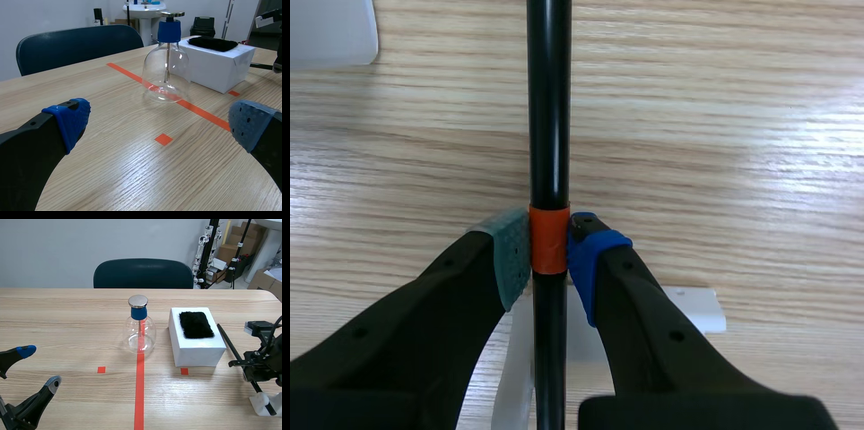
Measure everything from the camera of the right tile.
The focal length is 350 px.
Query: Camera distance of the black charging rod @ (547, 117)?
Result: 4 inches
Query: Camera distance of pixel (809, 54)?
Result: 5 inches
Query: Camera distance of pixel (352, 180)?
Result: 5 inches
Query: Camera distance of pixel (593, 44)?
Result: 5 inches
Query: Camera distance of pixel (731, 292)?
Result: 6 inches
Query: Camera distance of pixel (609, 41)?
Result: 5 inches
